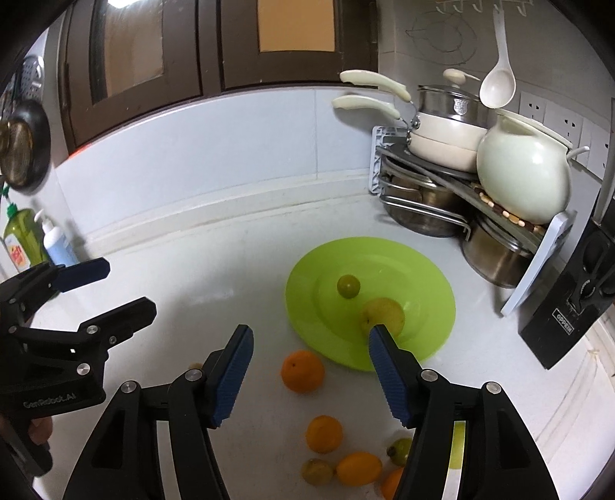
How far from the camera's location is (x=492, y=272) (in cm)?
30.0

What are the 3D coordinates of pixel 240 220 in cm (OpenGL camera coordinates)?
(-14.3, 8.6, -46.1)

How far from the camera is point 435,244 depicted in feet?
1.275

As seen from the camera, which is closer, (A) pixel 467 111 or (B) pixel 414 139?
(A) pixel 467 111

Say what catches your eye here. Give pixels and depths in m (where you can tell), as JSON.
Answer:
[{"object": "green plate", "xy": [430, 339], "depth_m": 0.232}, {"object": "pot rack", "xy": [441, 179], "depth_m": 0.307}, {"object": "cream jug", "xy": [522, 173]}]

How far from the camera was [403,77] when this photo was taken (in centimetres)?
37.3

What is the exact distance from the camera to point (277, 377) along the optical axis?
0.224 m

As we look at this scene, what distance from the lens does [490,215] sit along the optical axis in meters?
0.239

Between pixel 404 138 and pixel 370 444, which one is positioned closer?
pixel 370 444

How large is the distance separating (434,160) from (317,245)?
25.0 cm

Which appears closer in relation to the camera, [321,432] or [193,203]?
[321,432]

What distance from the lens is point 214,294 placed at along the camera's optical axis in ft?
1.025

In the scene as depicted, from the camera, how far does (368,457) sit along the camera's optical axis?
0.138 meters

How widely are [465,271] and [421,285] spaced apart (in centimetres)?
10.9

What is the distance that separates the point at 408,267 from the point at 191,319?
31.4 cm

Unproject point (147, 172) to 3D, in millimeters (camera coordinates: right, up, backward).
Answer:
(-323, 178, -360)

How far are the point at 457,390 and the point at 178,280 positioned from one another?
37.8 centimetres

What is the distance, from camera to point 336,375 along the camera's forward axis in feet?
0.737
